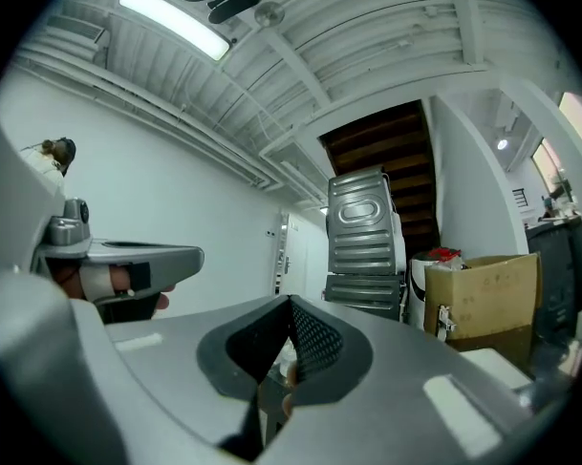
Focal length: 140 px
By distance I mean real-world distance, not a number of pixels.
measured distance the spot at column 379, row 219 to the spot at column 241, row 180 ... 2.03m
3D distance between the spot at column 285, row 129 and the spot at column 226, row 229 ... 1.48m
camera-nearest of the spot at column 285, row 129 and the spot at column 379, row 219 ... the spot at column 379, row 219
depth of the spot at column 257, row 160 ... 1.85m
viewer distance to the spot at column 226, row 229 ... 1.91m
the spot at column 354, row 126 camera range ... 1.38m
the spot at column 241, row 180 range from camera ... 2.17m
